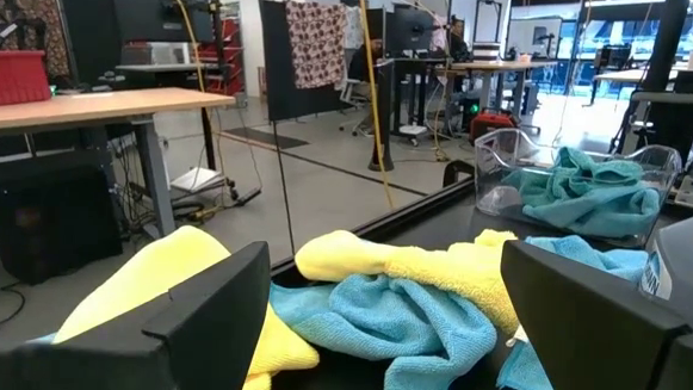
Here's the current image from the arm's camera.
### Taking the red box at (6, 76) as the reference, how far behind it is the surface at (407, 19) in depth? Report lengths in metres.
1.89 m.

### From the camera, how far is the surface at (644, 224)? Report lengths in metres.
0.50 m.

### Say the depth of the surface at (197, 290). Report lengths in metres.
0.07 m.

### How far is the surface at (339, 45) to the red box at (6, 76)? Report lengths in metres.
4.29 m.

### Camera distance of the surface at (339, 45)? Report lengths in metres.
5.36 m.

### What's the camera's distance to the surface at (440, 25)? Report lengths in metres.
3.63 m.

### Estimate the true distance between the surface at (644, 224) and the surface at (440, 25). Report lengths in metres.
3.57 m.

